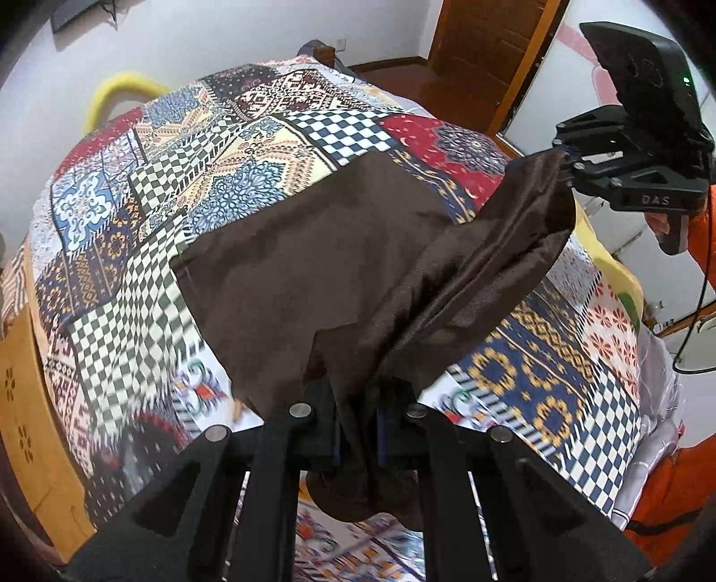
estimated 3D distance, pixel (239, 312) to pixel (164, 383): 5 inches
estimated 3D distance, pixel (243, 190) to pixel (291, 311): 7 inches
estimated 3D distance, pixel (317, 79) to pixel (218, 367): 22 inches
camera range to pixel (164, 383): 8 inches
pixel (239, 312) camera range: 8 inches
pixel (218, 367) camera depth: 8 inches
